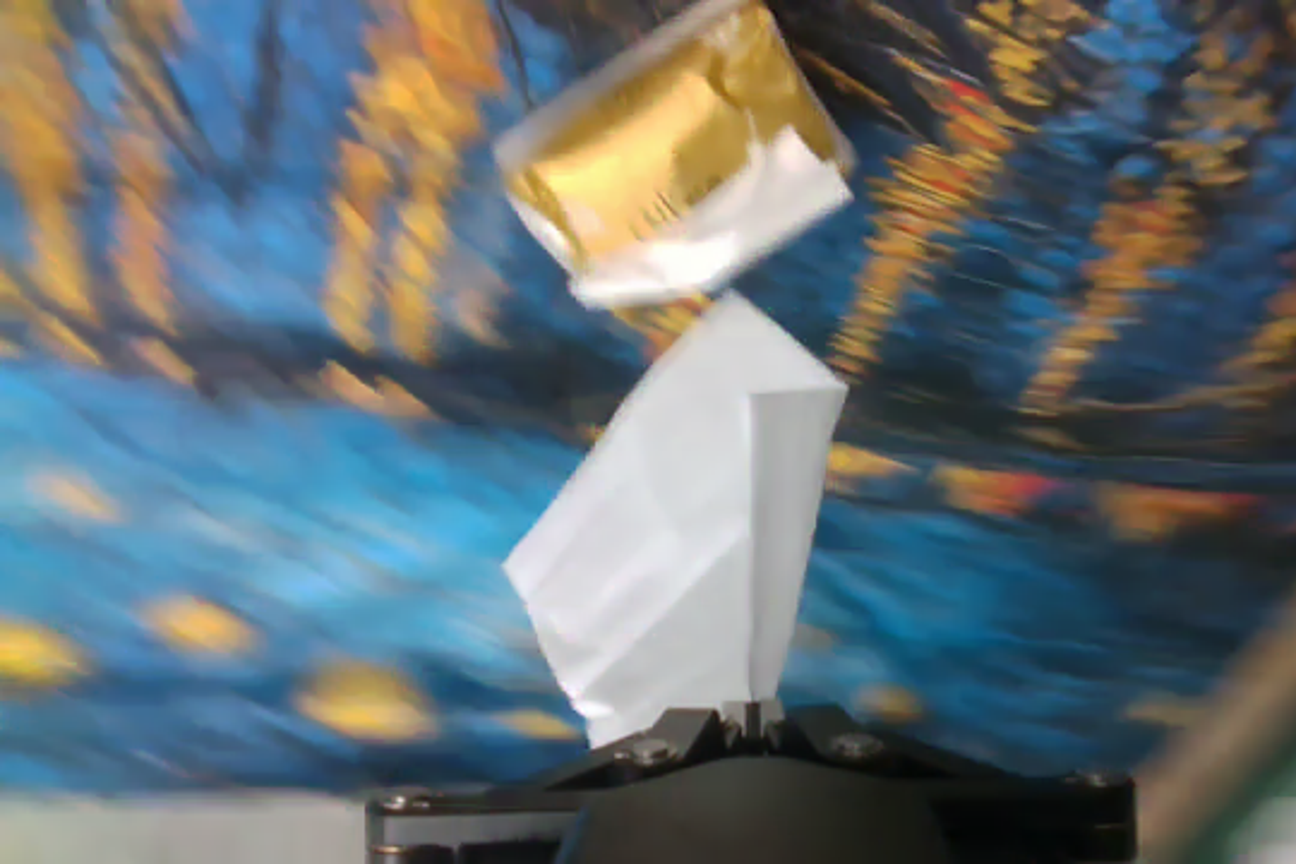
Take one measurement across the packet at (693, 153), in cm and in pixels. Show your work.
True span ~ 13.4 cm
Opposite edges: (550, 249), (804, 80)
Span in pixels = sqrt((804 - 550)**2 + (249 - 80)**2) = 305 px
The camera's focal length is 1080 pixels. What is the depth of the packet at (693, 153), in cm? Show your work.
Depth = focal length * true span / span in pixels = 1080 * 13.4 / 305 = 47.4 cm
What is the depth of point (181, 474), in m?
0.57
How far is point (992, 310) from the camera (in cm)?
63.0
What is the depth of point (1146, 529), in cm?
79.6
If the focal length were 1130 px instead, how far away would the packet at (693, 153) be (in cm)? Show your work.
Depth = focal length * true span / span in pixels = 1130 * 13.4 / 305 = 49.6 cm
